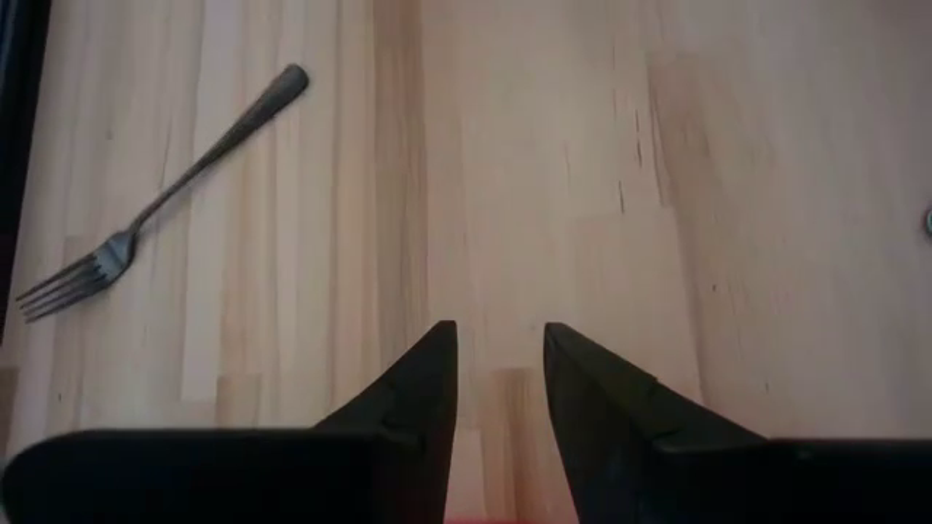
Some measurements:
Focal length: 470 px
Projected onto the approach axis, the distance from the fingertips to the dark metal fork comes to 16 centimetres.
The arm's lateral step to align the jaws with the dark metal fork is 23 centimetres to the left.
